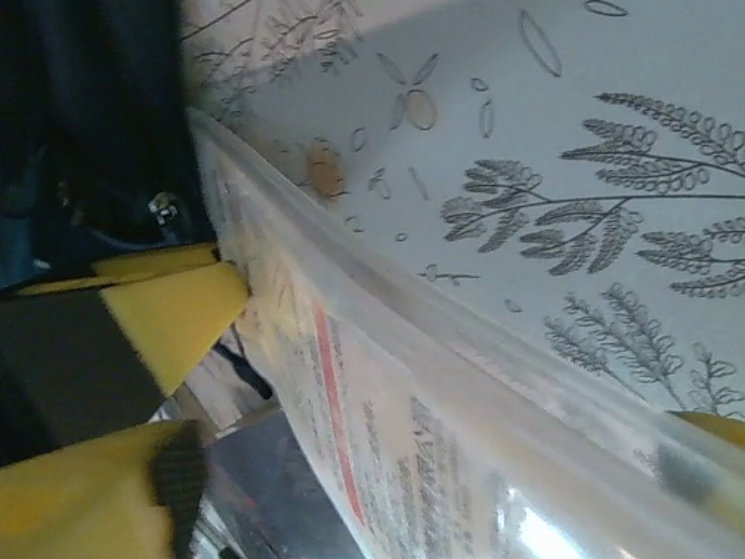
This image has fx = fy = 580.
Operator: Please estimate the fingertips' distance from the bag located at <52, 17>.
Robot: ~18.3 cm.
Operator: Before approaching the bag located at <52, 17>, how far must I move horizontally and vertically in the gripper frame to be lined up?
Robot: 12.0 cm left / 5.4 cm up.
